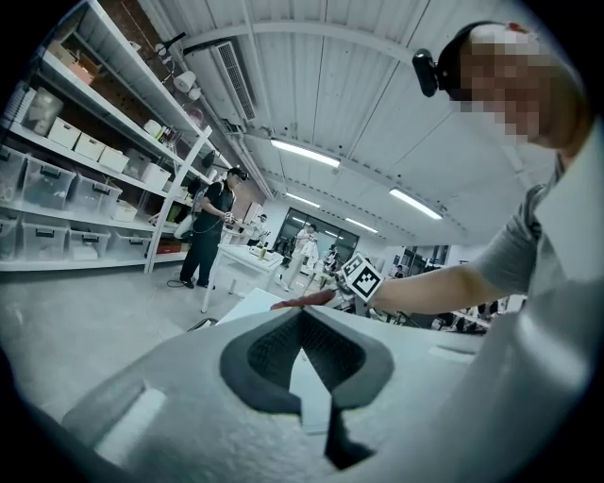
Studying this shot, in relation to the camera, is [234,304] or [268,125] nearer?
[234,304]

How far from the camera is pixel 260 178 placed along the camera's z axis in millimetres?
4031

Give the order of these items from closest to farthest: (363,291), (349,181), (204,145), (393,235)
1. (363,291)
2. (204,145)
3. (349,181)
4. (393,235)

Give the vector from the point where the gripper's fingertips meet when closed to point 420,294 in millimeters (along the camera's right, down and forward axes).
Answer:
(256, 74, 141)

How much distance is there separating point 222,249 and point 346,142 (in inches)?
93.97

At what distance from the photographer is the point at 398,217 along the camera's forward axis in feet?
11.901

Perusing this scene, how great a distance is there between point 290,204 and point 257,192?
1340 mm

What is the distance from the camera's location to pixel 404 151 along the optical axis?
5.356 ft

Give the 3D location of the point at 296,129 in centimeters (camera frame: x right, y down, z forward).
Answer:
(-8.8, -189.6, 214.9)

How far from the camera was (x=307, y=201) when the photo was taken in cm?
453.1

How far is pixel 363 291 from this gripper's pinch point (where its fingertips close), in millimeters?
213

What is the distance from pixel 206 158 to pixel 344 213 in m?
4.006

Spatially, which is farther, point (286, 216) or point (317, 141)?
point (286, 216)

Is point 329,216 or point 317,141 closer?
point 317,141

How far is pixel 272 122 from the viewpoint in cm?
212.2

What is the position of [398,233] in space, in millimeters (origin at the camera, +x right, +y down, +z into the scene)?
(3353, -142, 4382)

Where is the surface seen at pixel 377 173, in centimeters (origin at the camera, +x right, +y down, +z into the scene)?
(141.2, -121.5, 236.4)

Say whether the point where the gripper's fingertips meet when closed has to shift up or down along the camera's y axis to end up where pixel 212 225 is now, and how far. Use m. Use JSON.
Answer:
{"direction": "up", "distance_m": 0.193}

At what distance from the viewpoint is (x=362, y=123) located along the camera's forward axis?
1.528 meters

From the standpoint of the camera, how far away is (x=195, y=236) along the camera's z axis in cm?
152.0

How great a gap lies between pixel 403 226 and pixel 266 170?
4.786 metres

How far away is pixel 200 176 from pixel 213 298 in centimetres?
167.9

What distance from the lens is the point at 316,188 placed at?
4227mm

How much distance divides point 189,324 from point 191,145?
2540 mm

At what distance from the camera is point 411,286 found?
272 millimetres

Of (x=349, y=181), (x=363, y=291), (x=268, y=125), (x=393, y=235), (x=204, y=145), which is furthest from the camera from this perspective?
(x=393, y=235)

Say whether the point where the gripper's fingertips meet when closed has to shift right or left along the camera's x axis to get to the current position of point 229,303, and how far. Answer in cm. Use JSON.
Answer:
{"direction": "left", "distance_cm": 100.1}
